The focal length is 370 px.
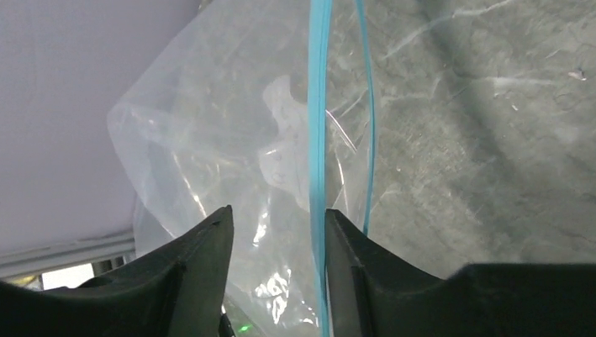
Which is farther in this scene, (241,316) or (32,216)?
(32,216)

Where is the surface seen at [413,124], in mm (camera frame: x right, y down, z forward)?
(57, -22, 181)

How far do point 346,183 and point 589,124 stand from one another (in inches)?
4.80

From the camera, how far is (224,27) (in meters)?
0.327

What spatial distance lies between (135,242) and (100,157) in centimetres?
21.8

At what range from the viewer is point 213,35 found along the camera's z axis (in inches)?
13.50

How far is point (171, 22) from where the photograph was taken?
0.389 m

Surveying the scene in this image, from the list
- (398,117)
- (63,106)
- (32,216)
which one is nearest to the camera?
(398,117)

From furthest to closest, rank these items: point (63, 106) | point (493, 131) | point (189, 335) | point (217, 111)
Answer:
point (63, 106), point (217, 111), point (493, 131), point (189, 335)

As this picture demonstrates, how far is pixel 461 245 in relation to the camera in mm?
166

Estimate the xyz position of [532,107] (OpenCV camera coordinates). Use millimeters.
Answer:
(89, -23, 138)

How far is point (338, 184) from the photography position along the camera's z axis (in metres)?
0.226

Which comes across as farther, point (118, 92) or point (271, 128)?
point (118, 92)

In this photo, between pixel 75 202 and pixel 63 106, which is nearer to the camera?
pixel 63 106

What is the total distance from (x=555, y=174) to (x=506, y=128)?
0.025 m

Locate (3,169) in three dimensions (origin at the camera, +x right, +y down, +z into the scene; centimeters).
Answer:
(-36.6, 0.1, 44.4)

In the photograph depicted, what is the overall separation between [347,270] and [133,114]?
1.373 ft

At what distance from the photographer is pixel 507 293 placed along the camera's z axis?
3.3 centimetres

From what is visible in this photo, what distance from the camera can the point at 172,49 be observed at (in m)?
0.406

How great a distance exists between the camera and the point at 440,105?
0.169 metres

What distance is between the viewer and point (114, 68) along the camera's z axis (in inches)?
16.01

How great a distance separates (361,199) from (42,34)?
1.129ft

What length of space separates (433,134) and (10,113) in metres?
0.440
